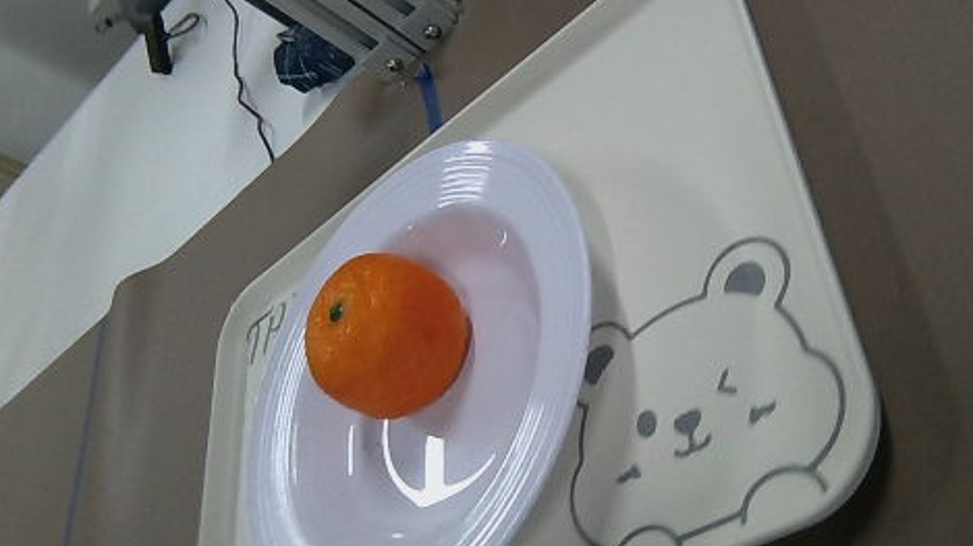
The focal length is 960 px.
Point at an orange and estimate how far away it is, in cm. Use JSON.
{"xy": [388, 324], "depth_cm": 40.5}
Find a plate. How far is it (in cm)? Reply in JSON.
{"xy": [378, 517], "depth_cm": 42.7}
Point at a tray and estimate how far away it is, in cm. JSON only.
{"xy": [725, 430], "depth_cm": 32.9}
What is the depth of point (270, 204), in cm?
63.3
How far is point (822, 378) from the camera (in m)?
0.31
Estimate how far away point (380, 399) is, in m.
0.42
